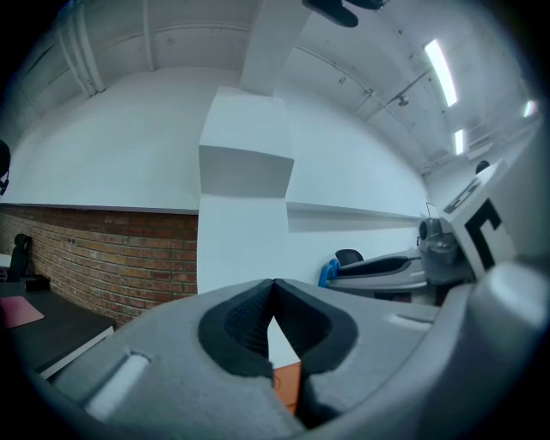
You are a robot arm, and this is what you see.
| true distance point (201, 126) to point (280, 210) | 73.8 cm |
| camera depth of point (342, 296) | 7.3 cm |
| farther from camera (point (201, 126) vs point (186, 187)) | point (201, 126) |
